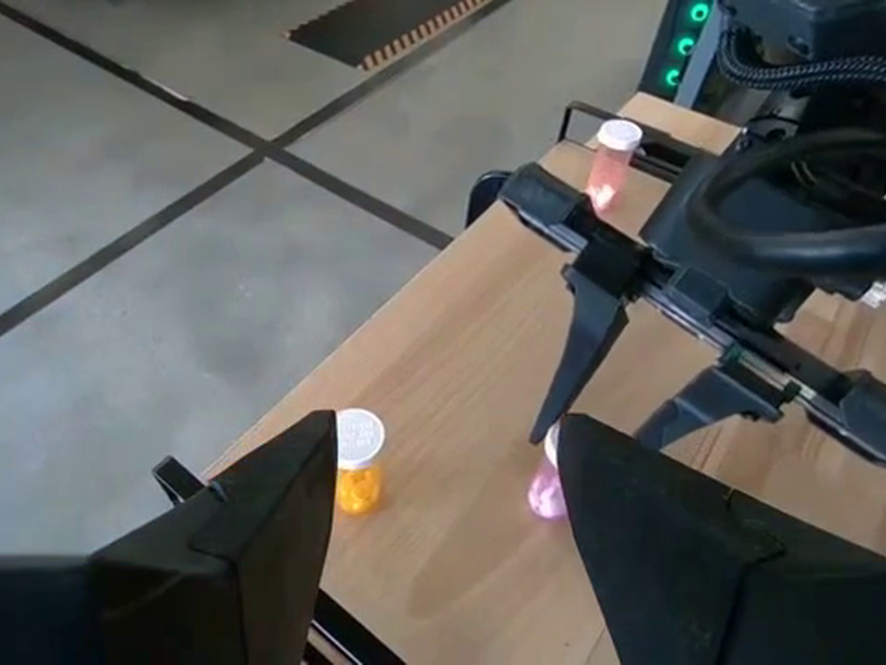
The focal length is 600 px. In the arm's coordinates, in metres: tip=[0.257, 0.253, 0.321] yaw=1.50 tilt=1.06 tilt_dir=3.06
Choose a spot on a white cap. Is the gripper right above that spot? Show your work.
White cap: pixel (357, 423)
Where the gripper would land: below the picture
Offset right in the picture ≈ -0.030 m
Offset up in the picture ≈ 0.081 m
Picture right, in the arm's axes = (cos(yaw), sin(yaw)) = (cos(1.50), sin(1.50)) = (0.071, 0.997)
Picture up, in the arm's axes = (-sin(yaw), cos(yaw)) = (-0.997, 0.071)
Move = offset right × picture right + offset up × picture up = -0.030 × (0.071, 0.997) + 0.081 × (-0.997, 0.071) = (-0.083, -0.024) m
Goal = tip + move = (0.257, 0.253) + (-0.083, -0.024) = (0.174, 0.229) m
Distance to move = √((-0.083)² + (-0.024)²) = 0.086 m
Lined up (within 0.02 m)? 0.086 ≥ 0.02, so no
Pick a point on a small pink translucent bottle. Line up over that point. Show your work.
Small pink translucent bottle: pixel (619, 135)
Where the gripper would land: below the picture
Offset right in the picture ≈ 0.136 m
Offset up in the picture ≈ 0.309 m
Picture right, in the arm's axes = (cos(yaw), sin(yaw)) = (cos(1.50), sin(1.50)) = (0.071, 0.997)
Picture up, in the arm's axes = (-sin(yaw), cos(yaw)) = (-0.997, 0.071)
Move = offset right × picture right + offset up × picture up = 0.136 × (0.071, 0.997) + 0.309 × (-0.997, 0.071) = (-0.298, 0.158) m
Goal = tip + move = (0.257, 0.253) + (-0.298, 0.158) = (-0.041, 0.411) m
Distance to move = √((-0.298)² + 0.158²) = 0.337 m
Lined up already (within 0.02 m)? 0.337 ≥ 0.02, so no
